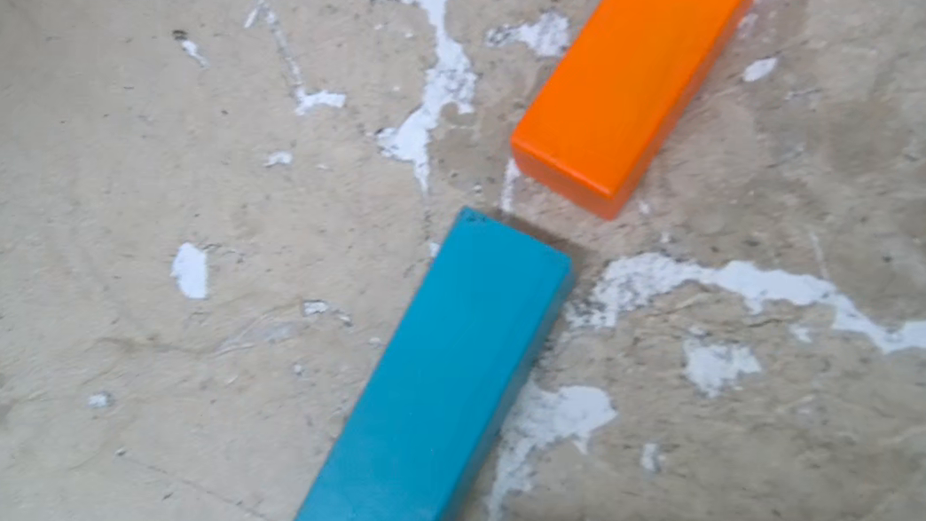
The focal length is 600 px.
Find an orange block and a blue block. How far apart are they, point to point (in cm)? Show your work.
Orange block: at (607, 107), depth: about 13.9 cm
Blue block: at (376, 515), depth: about 12.9 cm
Gap in the image plane: about 10.0 cm
Depth gap = 13.9 - 12.9 = 1.0 cm
Total distance = sqrt(gap in the image plane^2 + depth gap^2) = sqrt(10.0^2 + 1.0^2) = 10.0 cm
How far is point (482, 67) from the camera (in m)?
0.166
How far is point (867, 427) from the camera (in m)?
0.124
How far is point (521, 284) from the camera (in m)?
0.134
